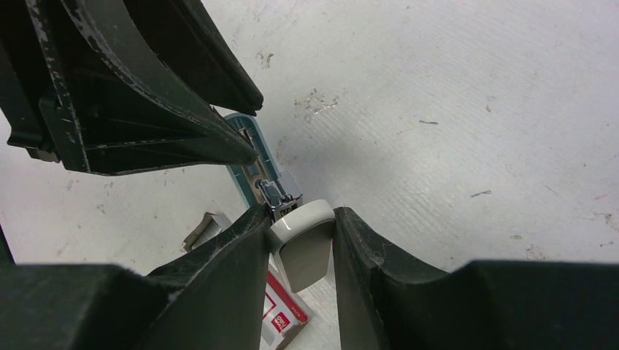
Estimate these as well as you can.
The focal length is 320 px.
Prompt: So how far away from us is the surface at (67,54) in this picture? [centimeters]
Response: 9.9cm.

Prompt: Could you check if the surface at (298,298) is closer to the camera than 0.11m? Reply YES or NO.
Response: NO

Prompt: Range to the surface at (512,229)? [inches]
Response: Its depth is about 7.8in.

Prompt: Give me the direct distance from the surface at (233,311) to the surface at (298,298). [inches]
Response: 6.6in or so.

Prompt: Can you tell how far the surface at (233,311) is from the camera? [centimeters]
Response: Around 7.6cm.

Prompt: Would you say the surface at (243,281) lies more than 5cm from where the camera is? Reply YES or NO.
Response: YES

